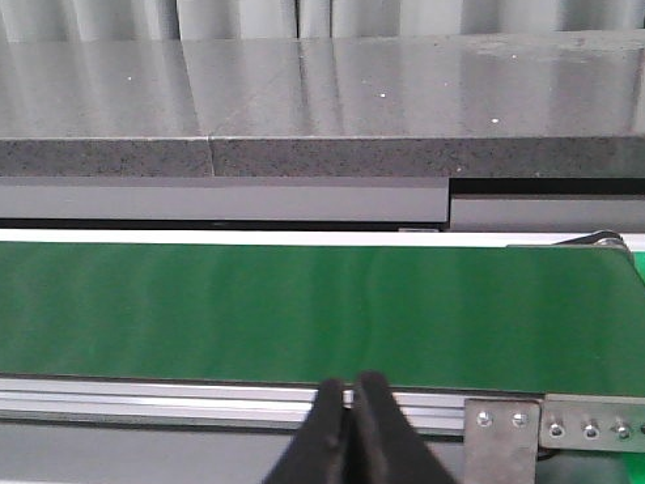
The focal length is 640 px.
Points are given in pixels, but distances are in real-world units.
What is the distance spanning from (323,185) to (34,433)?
316 mm

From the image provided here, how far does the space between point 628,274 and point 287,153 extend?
1.031 feet

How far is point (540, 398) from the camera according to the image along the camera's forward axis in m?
0.28

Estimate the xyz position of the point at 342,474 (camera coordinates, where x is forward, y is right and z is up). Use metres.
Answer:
(0.082, 0.003, -0.030)

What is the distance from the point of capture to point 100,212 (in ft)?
2.15

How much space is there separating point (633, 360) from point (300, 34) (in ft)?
2.88

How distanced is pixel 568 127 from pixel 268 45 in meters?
0.59

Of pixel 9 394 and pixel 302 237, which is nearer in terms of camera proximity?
pixel 9 394

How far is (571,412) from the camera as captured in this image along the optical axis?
276mm

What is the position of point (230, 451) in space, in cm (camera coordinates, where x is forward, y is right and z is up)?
(37.0, -5.2, -12.0)

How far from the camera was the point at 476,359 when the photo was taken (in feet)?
1.01

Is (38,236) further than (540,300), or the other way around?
(38,236)

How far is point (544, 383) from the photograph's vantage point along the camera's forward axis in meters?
0.29

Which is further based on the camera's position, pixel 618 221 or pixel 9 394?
pixel 618 221

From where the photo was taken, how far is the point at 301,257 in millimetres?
424

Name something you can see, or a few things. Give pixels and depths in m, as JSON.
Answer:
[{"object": "dark green conveyor belt", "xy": [287, 310], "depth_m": 0.366}, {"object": "metal end bracket", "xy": [612, 433], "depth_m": 0.274}]

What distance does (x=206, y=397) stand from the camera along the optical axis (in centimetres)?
32.1

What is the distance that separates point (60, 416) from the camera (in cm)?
34.6
